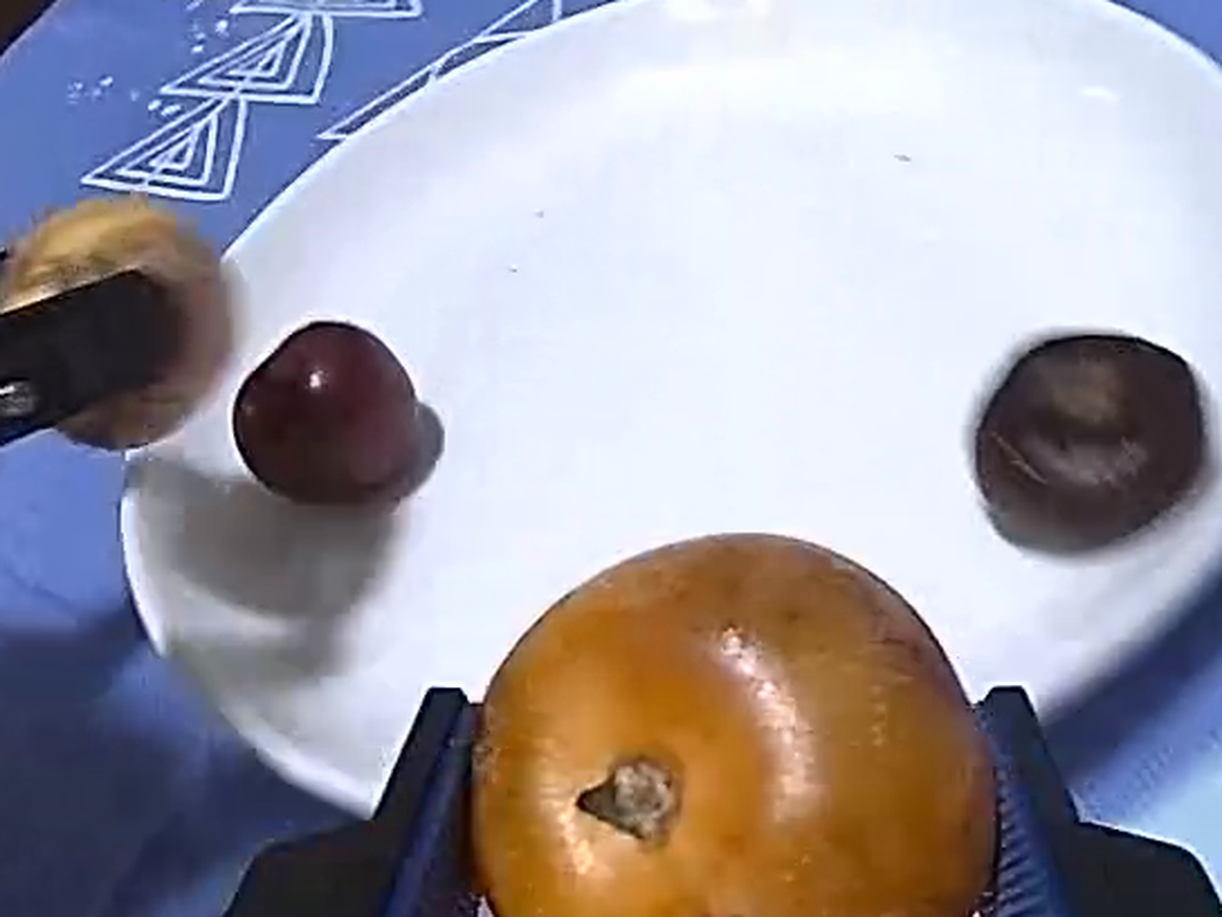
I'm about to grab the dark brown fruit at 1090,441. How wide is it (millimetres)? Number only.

42

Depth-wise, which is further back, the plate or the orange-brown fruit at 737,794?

plate

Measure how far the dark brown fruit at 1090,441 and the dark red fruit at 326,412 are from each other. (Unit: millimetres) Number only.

152

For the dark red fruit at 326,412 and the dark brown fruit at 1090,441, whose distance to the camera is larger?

dark red fruit

